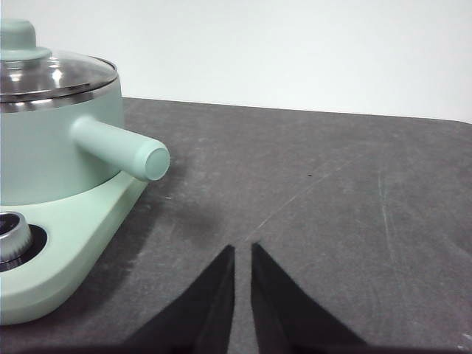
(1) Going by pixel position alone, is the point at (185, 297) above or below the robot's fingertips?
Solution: Below.
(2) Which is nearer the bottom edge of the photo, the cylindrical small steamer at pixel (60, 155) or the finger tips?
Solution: The finger tips.
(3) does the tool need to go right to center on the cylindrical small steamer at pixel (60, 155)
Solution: No.
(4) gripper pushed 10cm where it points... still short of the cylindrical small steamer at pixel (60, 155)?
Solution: Yes.
